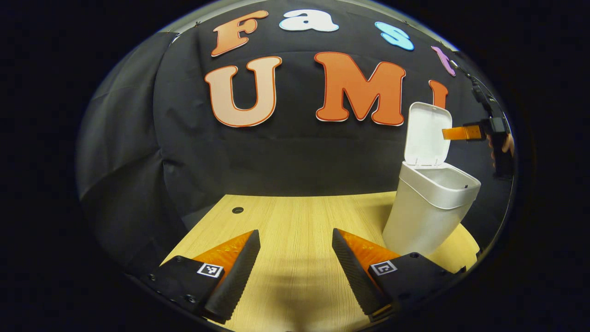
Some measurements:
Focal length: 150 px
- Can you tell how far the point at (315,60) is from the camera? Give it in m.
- approx. 0.226m
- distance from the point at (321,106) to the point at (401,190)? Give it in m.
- approx. 0.241m
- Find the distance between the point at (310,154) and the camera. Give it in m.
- approx. 0.346m
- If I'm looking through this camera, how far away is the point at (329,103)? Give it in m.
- approx. 0.274m
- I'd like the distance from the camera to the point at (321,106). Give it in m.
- approx. 0.283m
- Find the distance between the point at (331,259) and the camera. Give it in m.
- approx. 0.209m
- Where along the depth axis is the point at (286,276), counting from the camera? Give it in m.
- approx. 0.178m
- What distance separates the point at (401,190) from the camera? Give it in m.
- approx. 0.188m
